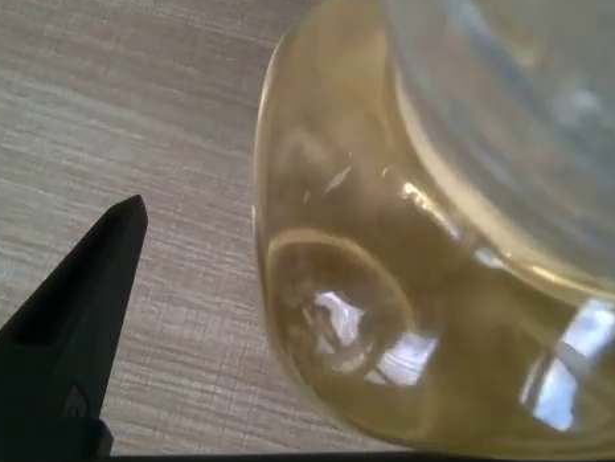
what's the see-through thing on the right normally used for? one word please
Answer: storage
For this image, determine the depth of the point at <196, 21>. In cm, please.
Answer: roughly 22.4 centimetres
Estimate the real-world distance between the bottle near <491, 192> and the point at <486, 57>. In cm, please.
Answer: roughly 7.4 centimetres
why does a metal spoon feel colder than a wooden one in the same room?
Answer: metal conducts heat away from your hand faster than wood does.
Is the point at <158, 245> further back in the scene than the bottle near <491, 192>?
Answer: no
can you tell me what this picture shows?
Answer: a close-up of a clear, rounded container with yellowish contents on a wood-grain surface, with a black gripper finger at the left.
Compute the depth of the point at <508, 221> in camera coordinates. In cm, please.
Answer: roughly 22.9 centimetres
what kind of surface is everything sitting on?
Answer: it's a light greyish-brown surface with a wood-grain look.
